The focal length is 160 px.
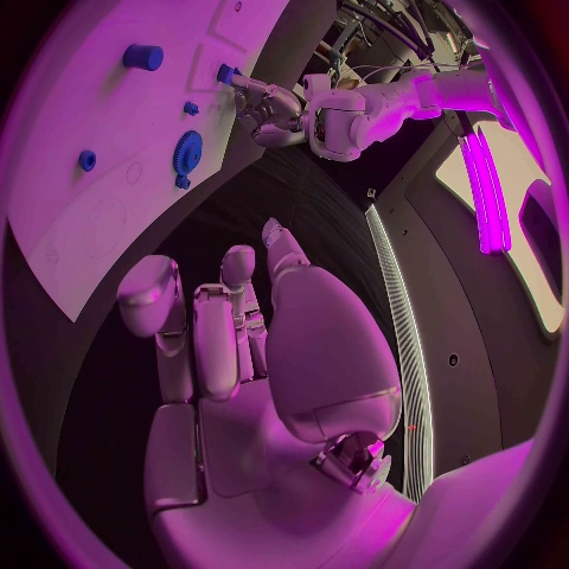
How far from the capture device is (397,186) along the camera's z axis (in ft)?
6.930

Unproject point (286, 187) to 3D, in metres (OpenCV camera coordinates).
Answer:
(0.062, -0.751, 1.440)

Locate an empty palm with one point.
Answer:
(236, 440)

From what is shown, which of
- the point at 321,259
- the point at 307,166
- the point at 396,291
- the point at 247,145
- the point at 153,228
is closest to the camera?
the point at 153,228

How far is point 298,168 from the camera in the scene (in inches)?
73.79

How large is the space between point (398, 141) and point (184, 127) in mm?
3386

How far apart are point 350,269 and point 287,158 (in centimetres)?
146.3

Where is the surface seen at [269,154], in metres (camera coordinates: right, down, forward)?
(-0.122, -1.239, 1.662)

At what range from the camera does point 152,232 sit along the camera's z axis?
22.5 centimetres

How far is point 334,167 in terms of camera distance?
2467 mm

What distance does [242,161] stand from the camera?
0.487 metres

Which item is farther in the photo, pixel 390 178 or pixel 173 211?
pixel 390 178

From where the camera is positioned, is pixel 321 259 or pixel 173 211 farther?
pixel 321 259

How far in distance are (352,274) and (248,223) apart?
952mm

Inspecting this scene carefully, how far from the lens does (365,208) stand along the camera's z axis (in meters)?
2.690

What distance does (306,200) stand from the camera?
1.518m

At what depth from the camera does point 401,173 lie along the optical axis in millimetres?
2117

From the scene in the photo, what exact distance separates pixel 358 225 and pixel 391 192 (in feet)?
3.422
